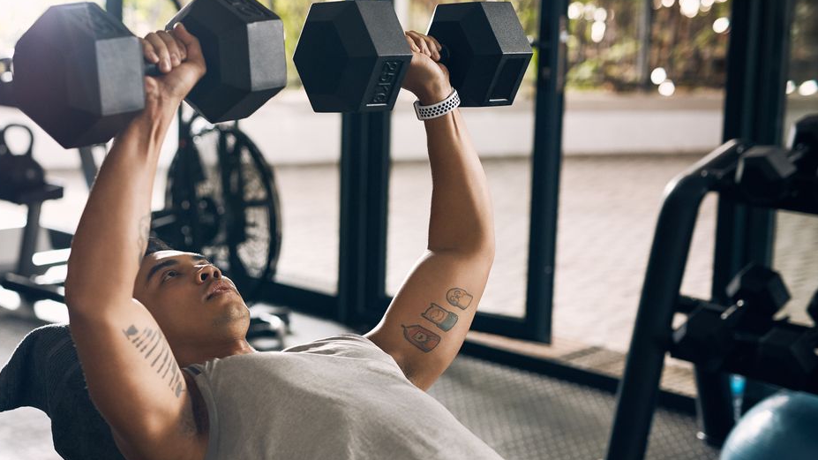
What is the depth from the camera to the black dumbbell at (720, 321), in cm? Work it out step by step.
Edge pixels: (672, 356), (782, 277)
Physical size across the view ~ 27.4 cm
Size in pixels = sqrt((782 - 672)**2 + (356 - 277)**2) = 135 px
Focal length ~ 1060 px
Depth = focal length * physical size / size in pixels = 1060 * 27.4 / 135 = 215.1 cm
